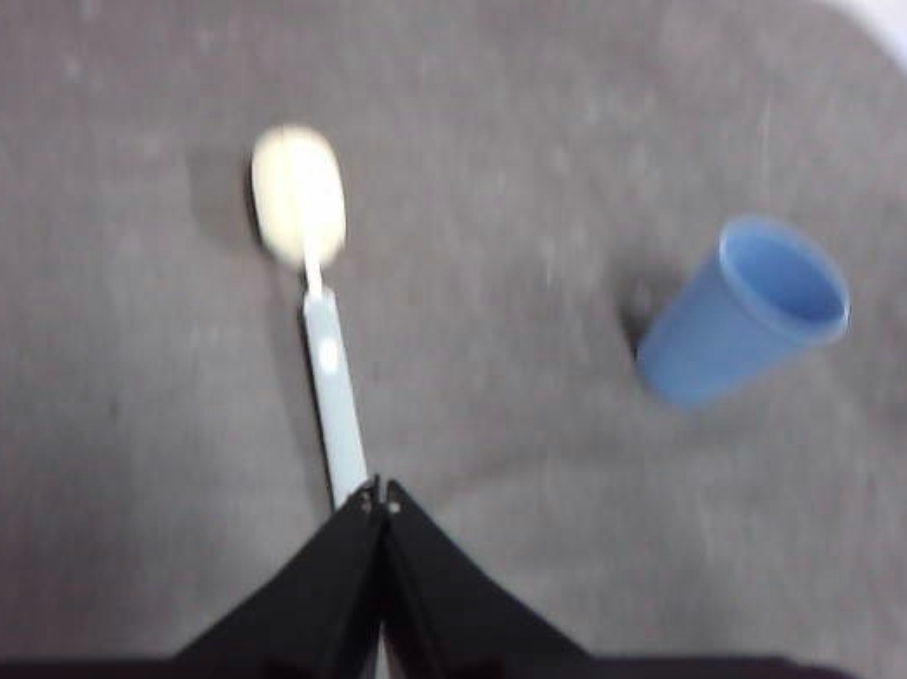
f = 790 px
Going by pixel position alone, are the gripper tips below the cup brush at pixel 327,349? Yes.
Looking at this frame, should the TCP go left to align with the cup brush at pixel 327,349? Yes.
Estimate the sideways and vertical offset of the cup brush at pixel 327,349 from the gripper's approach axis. Left: 29 mm, down: 81 mm.
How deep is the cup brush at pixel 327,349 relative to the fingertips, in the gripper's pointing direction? 292 mm.
